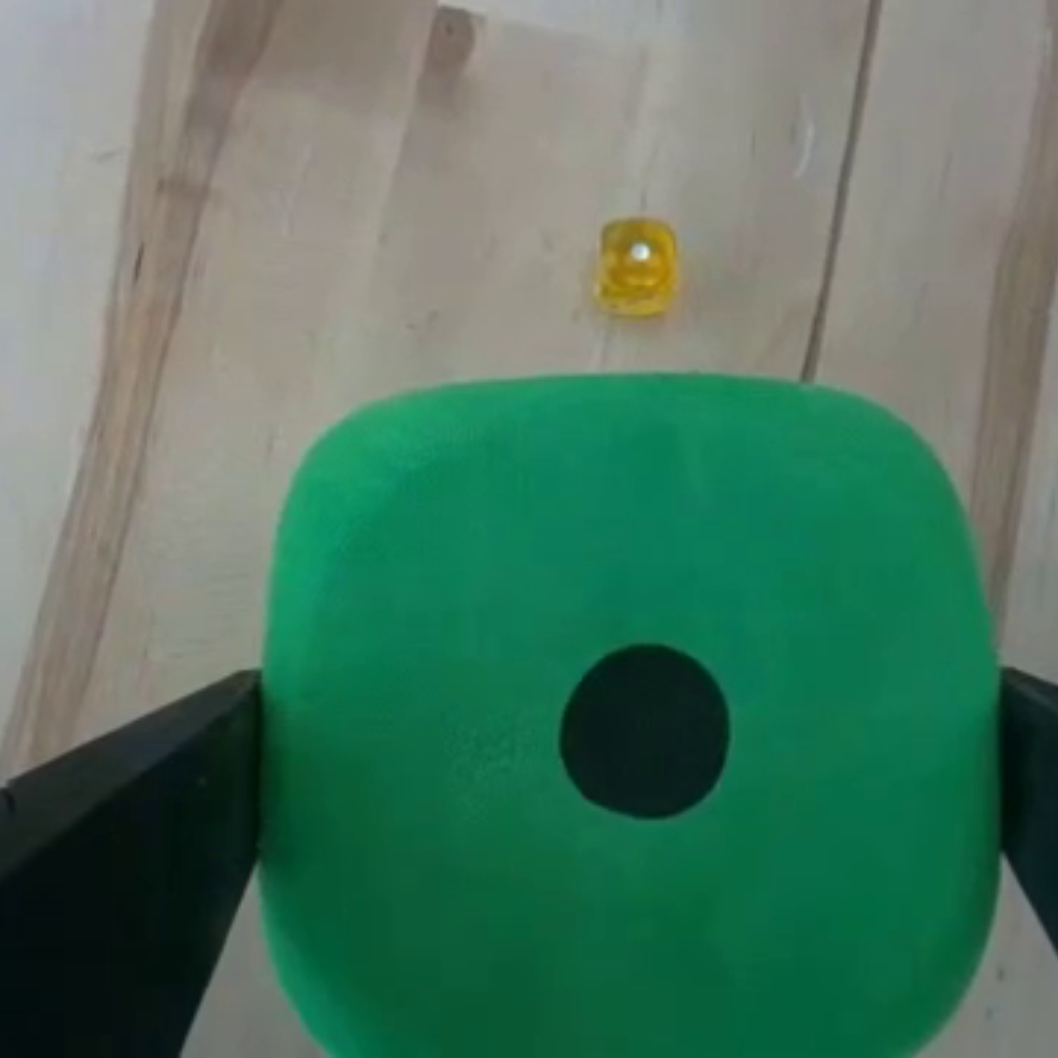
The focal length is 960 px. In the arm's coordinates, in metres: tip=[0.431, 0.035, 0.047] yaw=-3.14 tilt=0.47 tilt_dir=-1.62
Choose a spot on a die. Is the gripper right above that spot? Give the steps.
Die: at (627, 733)
Spot straight below the gripper: (631, 702)
Gap right in the image ≈ -0.002 m
Gap up in the image ≈ -0.002 m
Image right, in the arm's axes = (cos(yaw), sin(yaw)) = (cos(-3.14), sin(-3.14)) = (-1.000, -0.002)
Image up, in the arm's axes = (-sin(yaw), cos(yaw)) = (0.002, -1.000)
Move = gap right × image right + gap up × image up = -0.002 × (-1.000, -0.002) + (-0.002) × (0.002, -1.000) = (0.002, 0.002) m
New position = tip + move = (0.431, 0.035) + (0.002, 0.002) = (0.433, 0.037) m
Length of the move = √(0.002² + 0.002²) = 0.003 m
Lined up (within 0.02 m)? 0.003 < 0.02, so yes
